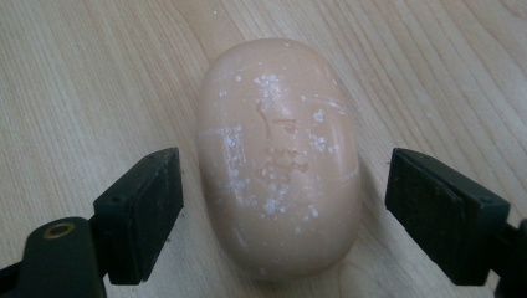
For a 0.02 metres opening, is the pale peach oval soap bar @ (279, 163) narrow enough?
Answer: No
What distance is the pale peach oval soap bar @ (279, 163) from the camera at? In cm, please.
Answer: About 8.9 centimetres
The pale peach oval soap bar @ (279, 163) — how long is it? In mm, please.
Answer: About 86 millimetres
